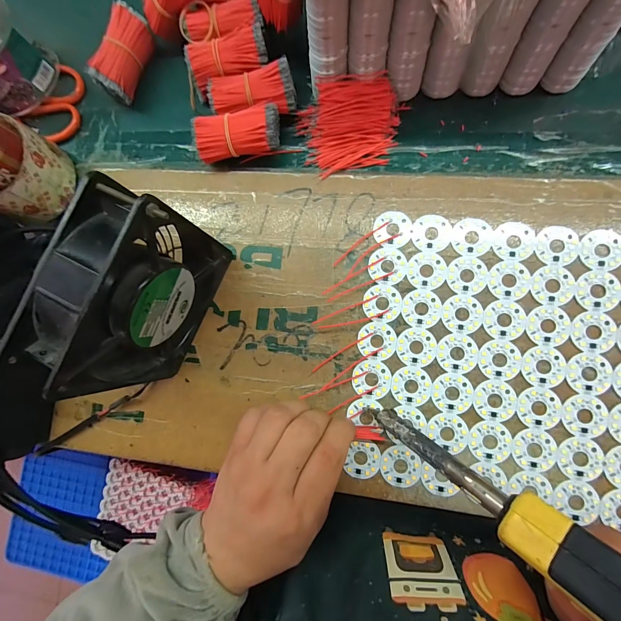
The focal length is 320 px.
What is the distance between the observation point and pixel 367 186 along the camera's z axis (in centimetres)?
27.0

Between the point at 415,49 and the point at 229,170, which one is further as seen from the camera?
the point at 229,170

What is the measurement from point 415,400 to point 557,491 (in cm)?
11.6

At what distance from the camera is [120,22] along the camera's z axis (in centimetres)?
27.9

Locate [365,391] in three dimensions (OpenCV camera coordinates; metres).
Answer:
(0.044, 0.064, 0.256)

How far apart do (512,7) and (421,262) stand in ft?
0.549

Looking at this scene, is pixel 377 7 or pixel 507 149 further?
pixel 507 149

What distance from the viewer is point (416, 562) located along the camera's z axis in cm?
21.1

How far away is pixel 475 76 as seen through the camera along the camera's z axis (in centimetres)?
25.1

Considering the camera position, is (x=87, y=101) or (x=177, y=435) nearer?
(x=177, y=435)

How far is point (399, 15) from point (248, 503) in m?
0.339

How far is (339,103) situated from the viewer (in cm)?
26.8

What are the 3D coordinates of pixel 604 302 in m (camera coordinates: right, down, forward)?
(0.217, -0.006, 0.237)

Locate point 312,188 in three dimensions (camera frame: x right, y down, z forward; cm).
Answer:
(0.1, -10.5, 27.7)

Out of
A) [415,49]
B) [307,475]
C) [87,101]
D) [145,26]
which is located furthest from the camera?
[87,101]

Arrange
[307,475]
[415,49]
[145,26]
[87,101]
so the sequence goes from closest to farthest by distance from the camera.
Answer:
[307,475] → [415,49] → [145,26] → [87,101]

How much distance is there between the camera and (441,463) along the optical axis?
0.624 feet

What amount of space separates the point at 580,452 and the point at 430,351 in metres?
0.126

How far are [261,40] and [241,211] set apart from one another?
0.135 metres

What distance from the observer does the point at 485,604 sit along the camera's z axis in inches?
7.44

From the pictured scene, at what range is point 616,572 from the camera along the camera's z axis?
0.132 meters

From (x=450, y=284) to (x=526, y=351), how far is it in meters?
0.074

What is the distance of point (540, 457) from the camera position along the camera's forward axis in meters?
0.235
